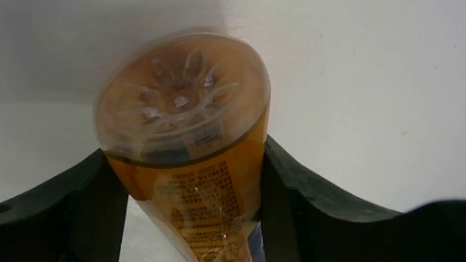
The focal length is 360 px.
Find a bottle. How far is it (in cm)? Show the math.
Position in the image: (181, 115)
Opposite edges: (114, 170), (260, 170)
Size in the image = 260 − 114 = 146 px
Physical size ≈ 5.1 cm
Depth = focal length × physical size ÷ size in the image = 360 × 5.1 ÷ 146 = 12.6 cm
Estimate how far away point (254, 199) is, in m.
0.13
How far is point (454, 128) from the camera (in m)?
0.27
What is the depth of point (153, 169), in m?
0.11
